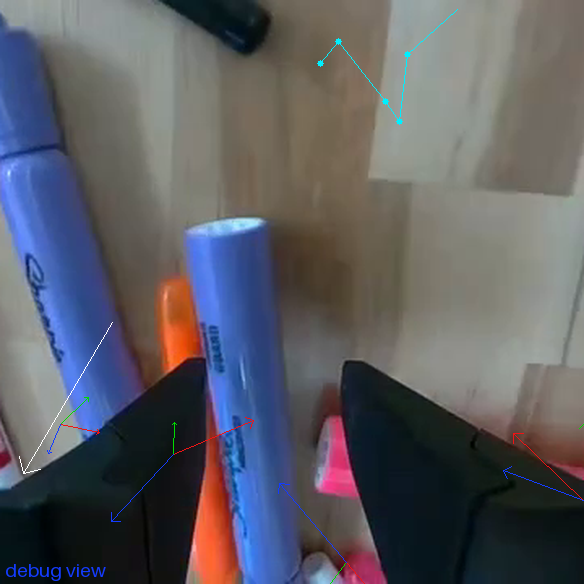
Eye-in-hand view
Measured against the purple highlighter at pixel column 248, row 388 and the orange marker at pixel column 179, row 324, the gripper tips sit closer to the purple highlighter.
